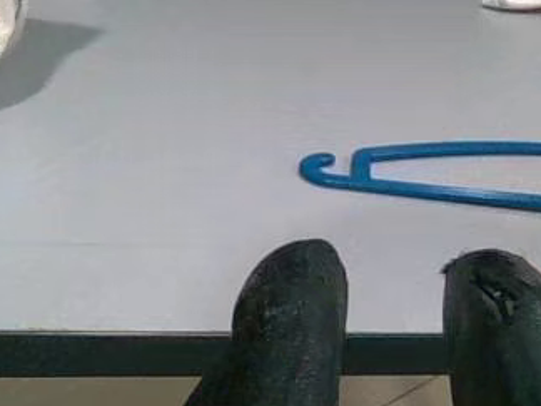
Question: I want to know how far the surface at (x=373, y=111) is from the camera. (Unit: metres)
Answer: 0.36 m

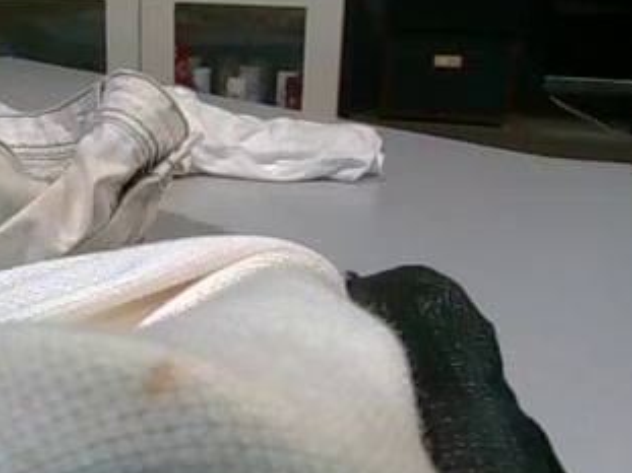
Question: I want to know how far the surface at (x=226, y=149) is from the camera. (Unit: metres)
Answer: 0.73 m

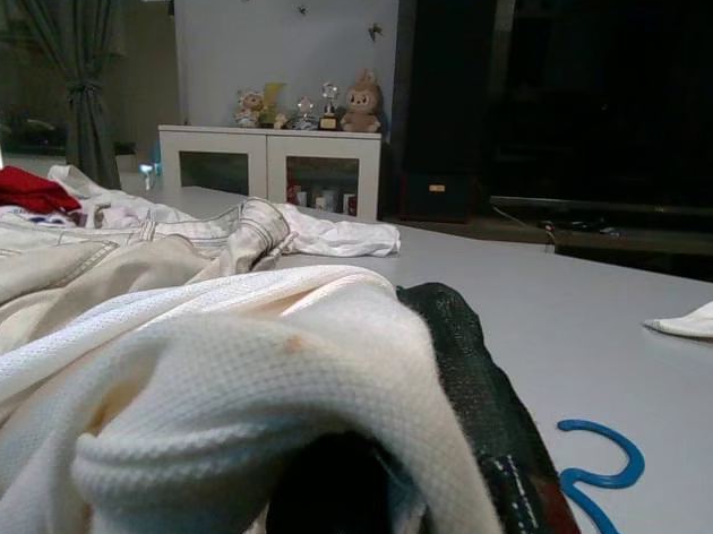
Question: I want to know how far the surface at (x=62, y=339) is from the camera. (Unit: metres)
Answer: 0.09 m

